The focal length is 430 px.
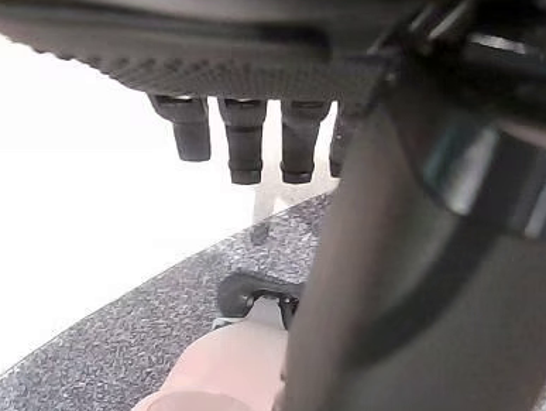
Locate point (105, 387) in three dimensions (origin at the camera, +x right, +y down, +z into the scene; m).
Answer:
(-0.206, 0.223, 0.519)

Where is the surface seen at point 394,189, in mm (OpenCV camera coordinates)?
(18, -2, 65)

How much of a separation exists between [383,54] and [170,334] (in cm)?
51.8

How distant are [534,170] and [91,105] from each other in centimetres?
56.4

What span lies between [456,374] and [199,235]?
0.48m

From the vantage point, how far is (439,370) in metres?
0.07

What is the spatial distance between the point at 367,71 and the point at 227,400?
185mm

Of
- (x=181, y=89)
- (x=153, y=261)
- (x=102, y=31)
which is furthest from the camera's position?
(x=153, y=261)

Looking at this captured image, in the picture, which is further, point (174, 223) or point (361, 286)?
point (174, 223)

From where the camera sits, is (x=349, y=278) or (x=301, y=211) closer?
(x=349, y=278)

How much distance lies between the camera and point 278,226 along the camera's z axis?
21.23 inches

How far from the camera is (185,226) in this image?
0.54m

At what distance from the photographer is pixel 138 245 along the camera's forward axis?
0.53 meters

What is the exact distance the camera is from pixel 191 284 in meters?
0.53

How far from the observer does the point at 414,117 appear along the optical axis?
6.2cm

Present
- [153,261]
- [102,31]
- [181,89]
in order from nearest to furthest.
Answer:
1. [102,31]
2. [181,89]
3. [153,261]

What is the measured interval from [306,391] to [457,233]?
0.05 metres

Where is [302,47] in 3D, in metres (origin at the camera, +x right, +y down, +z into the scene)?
(0.004, -0.023, 0.063)

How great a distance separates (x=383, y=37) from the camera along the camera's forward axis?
6.1cm

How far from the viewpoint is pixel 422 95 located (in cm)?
6.1

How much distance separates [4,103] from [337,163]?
0.52m

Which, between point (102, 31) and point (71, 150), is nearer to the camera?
point (102, 31)

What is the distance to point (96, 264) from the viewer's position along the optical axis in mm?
529
